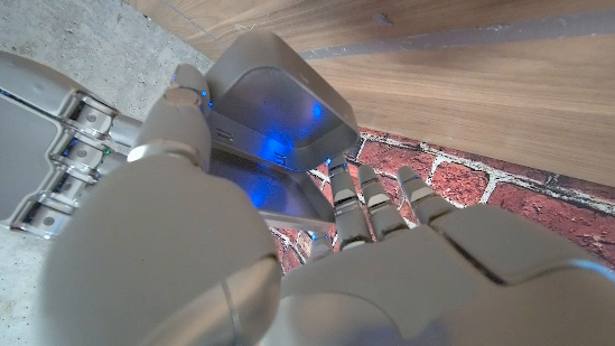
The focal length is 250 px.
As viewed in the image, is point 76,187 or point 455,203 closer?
point 76,187

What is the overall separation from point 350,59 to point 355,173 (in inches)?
12.16

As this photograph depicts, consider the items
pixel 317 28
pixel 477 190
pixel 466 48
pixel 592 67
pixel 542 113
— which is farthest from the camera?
pixel 477 190

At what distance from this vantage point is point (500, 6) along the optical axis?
15.4cm

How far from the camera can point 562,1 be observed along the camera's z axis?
13.3cm

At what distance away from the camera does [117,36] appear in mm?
618

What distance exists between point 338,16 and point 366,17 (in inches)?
1.25

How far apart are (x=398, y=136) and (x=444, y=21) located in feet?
1.120

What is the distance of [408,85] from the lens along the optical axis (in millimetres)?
303

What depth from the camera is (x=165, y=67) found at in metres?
0.689

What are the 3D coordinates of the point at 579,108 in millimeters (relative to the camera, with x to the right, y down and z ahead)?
(222, -49, 195)

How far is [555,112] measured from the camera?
8.42 inches

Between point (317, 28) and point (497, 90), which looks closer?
point (497, 90)

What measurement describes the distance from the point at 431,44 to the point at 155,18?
627mm

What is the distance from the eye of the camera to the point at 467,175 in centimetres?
39.6

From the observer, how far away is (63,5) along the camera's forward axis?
55.6 centimetres

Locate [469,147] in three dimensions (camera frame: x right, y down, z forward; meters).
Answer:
(0.255, -0.037, 0.380)
